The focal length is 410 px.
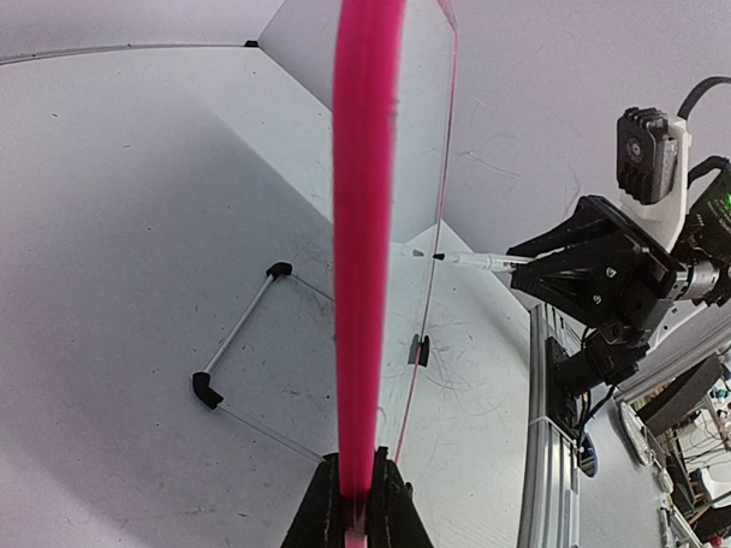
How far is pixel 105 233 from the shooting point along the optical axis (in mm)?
256

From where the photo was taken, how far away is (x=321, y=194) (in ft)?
1.587

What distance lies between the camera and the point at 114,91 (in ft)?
1.129

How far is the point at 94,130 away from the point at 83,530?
32.0 cm

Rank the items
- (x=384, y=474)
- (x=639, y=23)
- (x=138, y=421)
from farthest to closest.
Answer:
(x=639, y=23)
(x=138, y=421)
(x=384, y=474)

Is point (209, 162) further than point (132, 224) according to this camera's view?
Yes

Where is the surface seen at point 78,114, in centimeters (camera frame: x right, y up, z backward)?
(-26.5, 14.6, -29.4)

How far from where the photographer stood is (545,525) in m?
0.359

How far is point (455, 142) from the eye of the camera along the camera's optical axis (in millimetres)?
656

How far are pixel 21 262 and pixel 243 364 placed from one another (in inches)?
6.73

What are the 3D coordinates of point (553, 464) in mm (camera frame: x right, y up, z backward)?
(236, -239, -438)

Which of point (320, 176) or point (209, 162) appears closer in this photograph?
point (209, 162)

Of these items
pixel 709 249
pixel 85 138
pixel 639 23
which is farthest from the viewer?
pixel 639 23

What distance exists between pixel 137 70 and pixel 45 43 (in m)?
0.124

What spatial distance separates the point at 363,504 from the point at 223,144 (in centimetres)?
41.6

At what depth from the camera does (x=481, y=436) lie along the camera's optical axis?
40.2cm

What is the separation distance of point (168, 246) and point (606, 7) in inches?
27.01

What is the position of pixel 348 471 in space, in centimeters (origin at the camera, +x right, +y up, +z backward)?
(-0.3, -3.9, -7.3)

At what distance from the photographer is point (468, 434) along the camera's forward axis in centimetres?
39.0

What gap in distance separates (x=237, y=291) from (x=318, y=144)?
319mm

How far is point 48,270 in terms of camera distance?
8.24 inches

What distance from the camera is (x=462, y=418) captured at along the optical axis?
0.402 m

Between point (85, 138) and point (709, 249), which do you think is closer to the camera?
point (709, 249)
